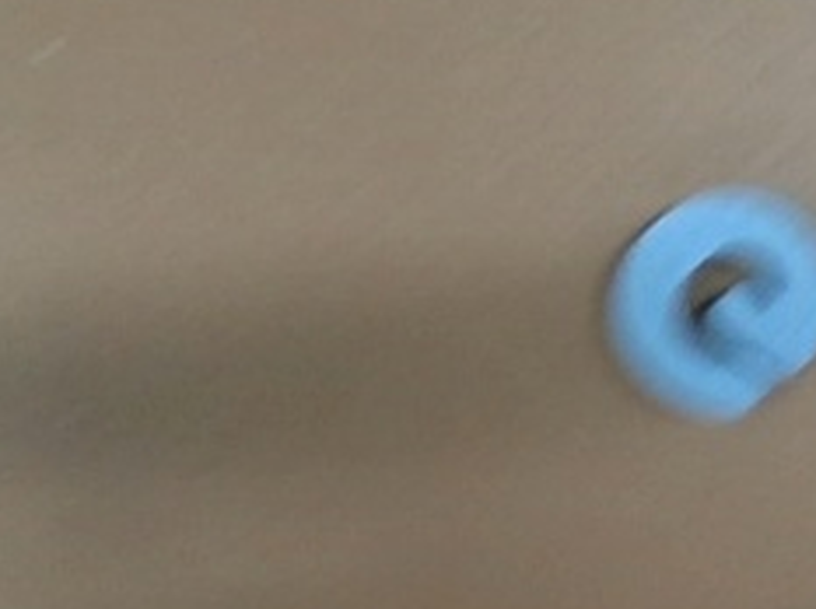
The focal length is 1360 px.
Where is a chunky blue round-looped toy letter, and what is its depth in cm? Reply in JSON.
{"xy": [730, 288], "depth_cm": 20.8}
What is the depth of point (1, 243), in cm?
21.5
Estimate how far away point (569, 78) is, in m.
0.209
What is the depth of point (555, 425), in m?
0.215
